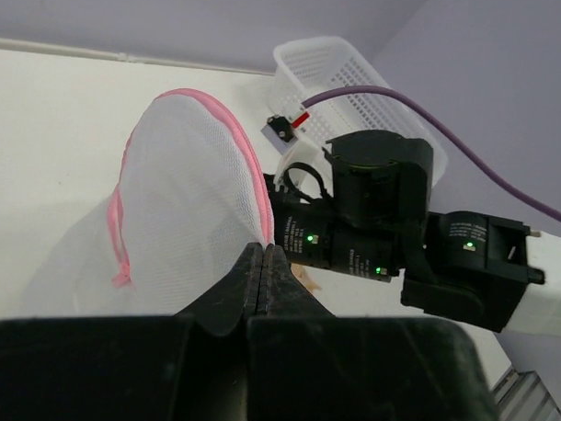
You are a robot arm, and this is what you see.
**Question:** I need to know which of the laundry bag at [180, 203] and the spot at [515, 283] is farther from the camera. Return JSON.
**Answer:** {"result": "spot at [515, 283]"}

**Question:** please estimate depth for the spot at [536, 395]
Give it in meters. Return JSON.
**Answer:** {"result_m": 0.654}

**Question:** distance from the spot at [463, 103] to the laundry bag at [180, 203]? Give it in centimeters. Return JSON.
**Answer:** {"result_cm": 70.6}

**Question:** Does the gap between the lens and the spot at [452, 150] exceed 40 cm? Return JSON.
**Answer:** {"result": true}

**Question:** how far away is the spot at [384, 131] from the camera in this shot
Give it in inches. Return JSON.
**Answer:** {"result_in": 10.3}

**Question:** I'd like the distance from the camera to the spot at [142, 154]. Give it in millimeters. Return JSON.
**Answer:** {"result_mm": 208}

